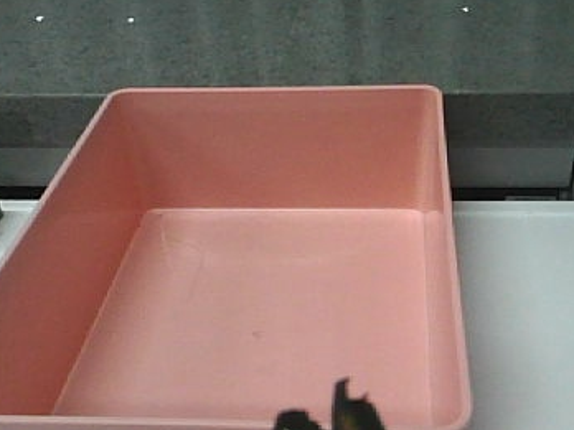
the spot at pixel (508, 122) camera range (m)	0.596
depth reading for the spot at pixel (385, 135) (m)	0.590
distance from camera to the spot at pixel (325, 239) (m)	0.599
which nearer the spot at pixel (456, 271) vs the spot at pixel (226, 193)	spot at pixel (456, 271)
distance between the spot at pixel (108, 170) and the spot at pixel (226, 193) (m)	0.099
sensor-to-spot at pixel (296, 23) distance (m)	0.715
